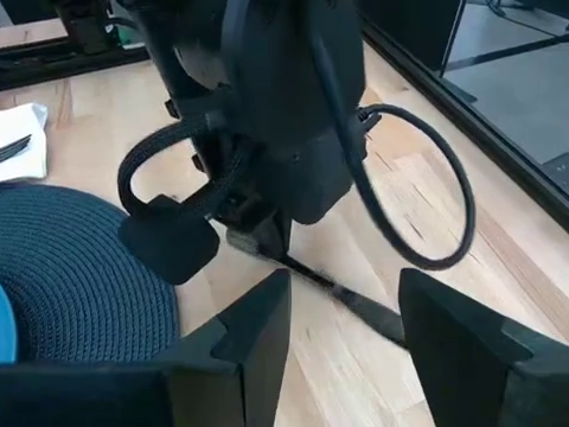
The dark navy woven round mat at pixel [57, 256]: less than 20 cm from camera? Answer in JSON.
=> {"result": false}
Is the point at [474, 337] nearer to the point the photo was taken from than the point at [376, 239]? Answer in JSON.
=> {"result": true}
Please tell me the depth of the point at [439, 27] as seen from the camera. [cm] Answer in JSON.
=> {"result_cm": 168.1}
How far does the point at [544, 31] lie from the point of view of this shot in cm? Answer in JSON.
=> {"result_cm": 226.6}
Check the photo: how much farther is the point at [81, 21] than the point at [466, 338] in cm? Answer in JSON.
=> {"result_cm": 43.0}
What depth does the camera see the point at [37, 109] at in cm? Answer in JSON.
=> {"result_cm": 45.0}
